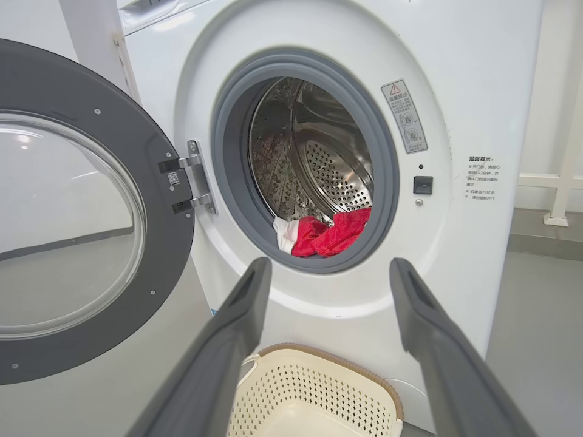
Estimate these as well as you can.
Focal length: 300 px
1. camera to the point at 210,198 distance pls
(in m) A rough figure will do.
0.59 meters.
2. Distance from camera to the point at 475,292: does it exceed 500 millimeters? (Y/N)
N.
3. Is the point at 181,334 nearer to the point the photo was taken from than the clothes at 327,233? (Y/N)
N.
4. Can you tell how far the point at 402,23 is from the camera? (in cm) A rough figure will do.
29 centimeters.
